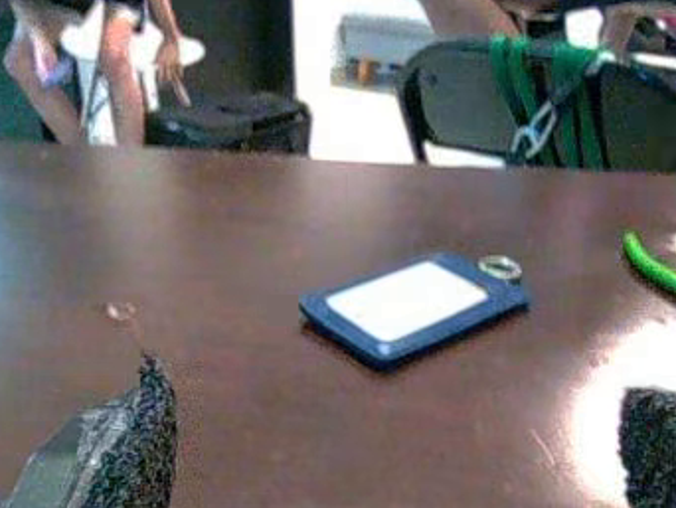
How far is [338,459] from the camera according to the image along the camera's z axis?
303mm

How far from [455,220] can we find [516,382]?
183 millimetres

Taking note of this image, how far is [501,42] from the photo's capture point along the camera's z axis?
91.3 cm

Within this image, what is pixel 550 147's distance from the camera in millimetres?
941

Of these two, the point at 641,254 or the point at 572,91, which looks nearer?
the point at 641,254

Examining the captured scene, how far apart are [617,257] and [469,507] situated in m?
0.230

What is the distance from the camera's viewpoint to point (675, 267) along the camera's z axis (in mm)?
444

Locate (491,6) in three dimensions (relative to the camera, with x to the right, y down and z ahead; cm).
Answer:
(22.6, -36.1, 122.5)

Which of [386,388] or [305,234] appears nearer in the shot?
[386,388]

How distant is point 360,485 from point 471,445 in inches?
1.93

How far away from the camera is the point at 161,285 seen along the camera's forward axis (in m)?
0.443

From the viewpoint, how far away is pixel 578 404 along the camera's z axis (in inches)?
13.10

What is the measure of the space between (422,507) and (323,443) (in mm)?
52

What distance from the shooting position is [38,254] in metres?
0.487

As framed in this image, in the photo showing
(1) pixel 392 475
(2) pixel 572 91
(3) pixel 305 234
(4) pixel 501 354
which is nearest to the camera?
(1) pixel 392 475

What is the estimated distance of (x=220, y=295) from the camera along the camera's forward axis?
0.431 m

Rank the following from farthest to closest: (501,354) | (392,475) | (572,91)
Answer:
(572,91) → (501,354) → (392,475)

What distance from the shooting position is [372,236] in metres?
0.499

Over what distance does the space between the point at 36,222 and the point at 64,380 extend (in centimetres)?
20.7

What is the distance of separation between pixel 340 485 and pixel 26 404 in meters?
0.146

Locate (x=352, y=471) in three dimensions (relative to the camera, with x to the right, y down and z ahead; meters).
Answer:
(0.006, 0.082, 0.297)

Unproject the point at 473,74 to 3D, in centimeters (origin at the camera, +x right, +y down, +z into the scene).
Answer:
(15.8, -20.8, 96.4)
